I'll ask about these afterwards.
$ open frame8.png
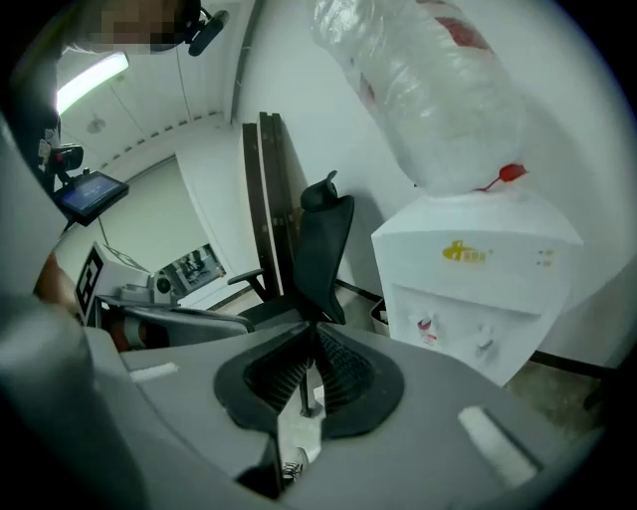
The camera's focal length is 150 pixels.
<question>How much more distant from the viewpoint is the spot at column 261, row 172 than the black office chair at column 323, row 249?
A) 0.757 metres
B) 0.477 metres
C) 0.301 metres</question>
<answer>C)</answer>
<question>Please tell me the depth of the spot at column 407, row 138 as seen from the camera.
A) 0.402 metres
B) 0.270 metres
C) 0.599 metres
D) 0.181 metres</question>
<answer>D)</answer>
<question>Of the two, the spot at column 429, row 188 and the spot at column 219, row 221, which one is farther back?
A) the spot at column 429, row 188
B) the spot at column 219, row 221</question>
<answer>B)</answer>
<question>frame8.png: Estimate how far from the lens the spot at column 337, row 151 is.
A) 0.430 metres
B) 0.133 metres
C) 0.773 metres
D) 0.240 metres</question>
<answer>C)</answer>
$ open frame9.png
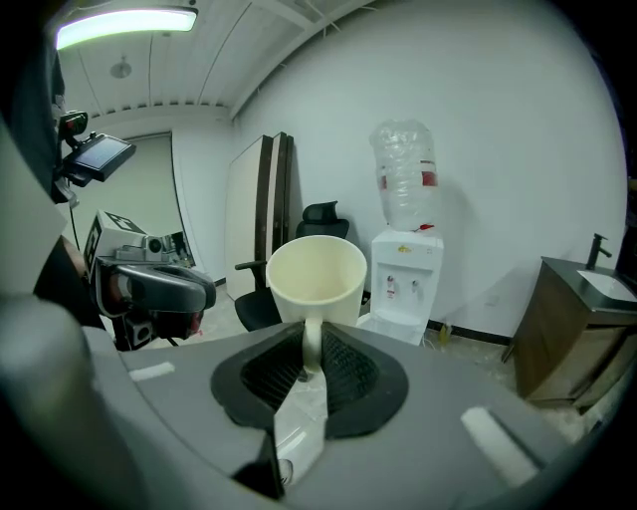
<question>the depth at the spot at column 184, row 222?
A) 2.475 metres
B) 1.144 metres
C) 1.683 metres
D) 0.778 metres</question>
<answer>C)</answer>
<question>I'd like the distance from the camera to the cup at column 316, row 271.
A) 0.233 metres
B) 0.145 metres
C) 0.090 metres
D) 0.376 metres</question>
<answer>B)</answer>
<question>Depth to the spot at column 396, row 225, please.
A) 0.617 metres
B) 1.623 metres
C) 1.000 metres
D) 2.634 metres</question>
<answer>A)</answer>
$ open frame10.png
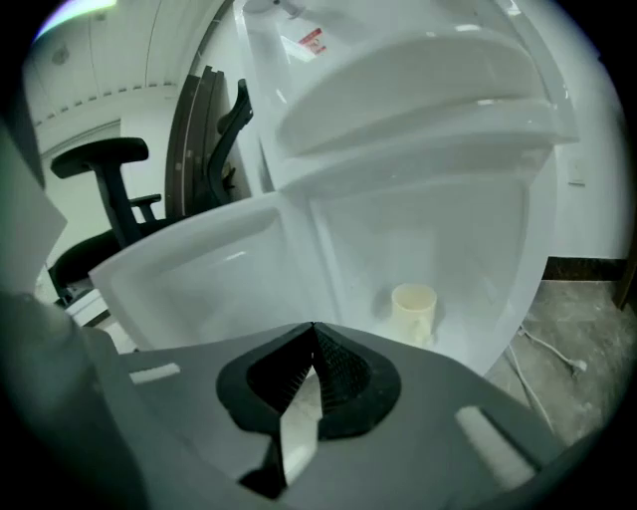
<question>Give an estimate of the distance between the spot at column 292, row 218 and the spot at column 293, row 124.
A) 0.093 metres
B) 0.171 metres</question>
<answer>A)</answer>
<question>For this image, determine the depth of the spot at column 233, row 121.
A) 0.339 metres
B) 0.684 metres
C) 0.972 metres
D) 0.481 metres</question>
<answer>A)</answer>
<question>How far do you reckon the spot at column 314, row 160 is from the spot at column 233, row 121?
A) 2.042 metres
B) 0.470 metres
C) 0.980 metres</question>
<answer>B)</answer>
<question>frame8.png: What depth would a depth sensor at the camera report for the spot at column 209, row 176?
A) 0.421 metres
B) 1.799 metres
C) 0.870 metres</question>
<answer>B)</answer>
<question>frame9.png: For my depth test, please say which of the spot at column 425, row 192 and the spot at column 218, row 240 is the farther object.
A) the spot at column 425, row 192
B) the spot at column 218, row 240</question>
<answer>B)</answer>
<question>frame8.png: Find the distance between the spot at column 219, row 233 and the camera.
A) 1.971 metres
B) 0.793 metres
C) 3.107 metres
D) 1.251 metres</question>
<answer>A)</answer>
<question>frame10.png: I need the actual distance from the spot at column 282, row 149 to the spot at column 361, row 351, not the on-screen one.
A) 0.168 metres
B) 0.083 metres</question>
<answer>A)</answer>
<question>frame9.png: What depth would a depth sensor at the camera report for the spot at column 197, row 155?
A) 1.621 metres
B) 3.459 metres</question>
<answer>A)</answer>
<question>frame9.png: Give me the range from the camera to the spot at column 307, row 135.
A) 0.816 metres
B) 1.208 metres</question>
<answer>B)</answer>
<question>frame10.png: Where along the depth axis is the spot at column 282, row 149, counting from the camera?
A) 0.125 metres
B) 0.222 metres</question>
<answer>A)</answer>
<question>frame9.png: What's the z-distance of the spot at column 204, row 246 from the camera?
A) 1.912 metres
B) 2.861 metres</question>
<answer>A)</answer>
